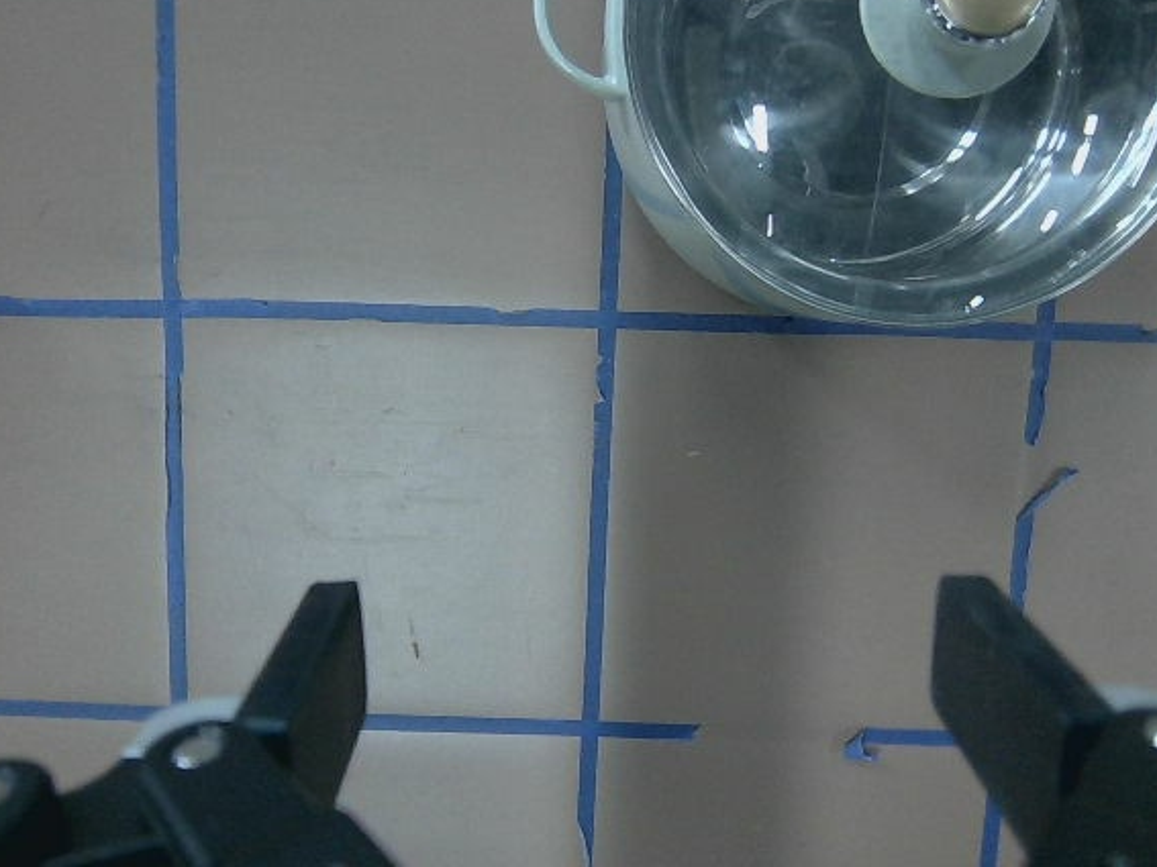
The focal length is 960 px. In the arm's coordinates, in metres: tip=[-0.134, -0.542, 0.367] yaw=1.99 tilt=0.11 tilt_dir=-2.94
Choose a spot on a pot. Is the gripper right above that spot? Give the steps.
Pot: at (902, 107)
Where the gripper would land: (600, 376)
Offset right in the image ≈ 0.141 m
Offset up in the image ≈ 0.130 m
Image right, in the arm's axes = (cos(yaw), sin(yaw)) = (cos(1.99), sin(1.99)) = (-0.407, 0.913)
Image up, in the arm's axes = (-sin(yaw), cos(yaw)) = (-0.913, -0.407)
Move = offset right × image right + offset up × image up = 0.141 × (-0.407, 0.913) + 0.130 × (-0.913, -0.407) = (-0.176, 0.076) m
New position = tip + move = (-0.134, -0.542) + (-0.176, 0.076) = (-0.310, -0.466) m
Distance to move = √((-0.176)² + 0.076²) = 0.192 m
Lined up (within 0.02 m)? 0.192 ≥ 0.02, so no
